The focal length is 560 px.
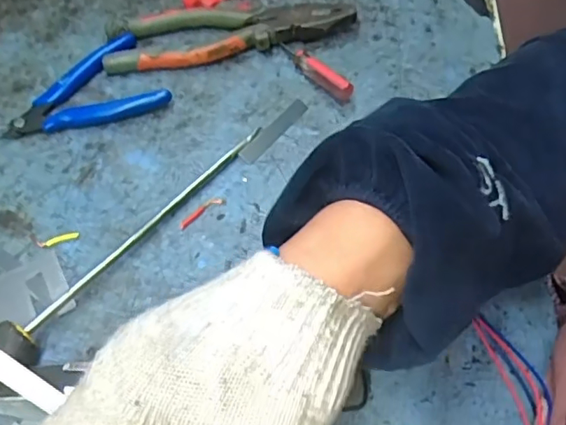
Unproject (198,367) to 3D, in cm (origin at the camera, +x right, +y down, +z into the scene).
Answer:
(-2.9, 5.4, 19.4)

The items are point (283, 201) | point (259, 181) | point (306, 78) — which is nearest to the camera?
point (283, 201)

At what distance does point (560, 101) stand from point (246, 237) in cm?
19.2

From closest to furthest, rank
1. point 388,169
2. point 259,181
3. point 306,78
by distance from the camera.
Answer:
point 388,169 < point 259,181 < point 306,78

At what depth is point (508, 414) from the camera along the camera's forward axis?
29.3cm

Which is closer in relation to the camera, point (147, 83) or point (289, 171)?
point (289, 171)

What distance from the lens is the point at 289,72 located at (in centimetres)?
42.8

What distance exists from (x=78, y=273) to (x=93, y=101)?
14.2cm

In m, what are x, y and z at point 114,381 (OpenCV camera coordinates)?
(-0.060, 0.060, 0.197)

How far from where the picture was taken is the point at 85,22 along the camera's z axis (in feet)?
1.535

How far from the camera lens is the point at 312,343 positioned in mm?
198

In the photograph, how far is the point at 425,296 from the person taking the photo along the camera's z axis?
0.736 ft

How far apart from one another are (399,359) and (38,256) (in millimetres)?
232

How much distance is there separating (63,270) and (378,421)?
20.6 centimetres

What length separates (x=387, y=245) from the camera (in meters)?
0.225

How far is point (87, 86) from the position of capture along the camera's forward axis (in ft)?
1.395

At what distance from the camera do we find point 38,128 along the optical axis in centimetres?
40.1

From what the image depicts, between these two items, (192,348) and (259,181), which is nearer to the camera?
(192,348)

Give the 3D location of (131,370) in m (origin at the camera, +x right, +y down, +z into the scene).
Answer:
(-0.054, 0.056, 0.197)

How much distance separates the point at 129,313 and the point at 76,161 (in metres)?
0.125

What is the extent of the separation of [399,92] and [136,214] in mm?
208

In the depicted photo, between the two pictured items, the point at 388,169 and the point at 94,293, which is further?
the point at 94,293

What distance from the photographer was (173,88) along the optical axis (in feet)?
1.393
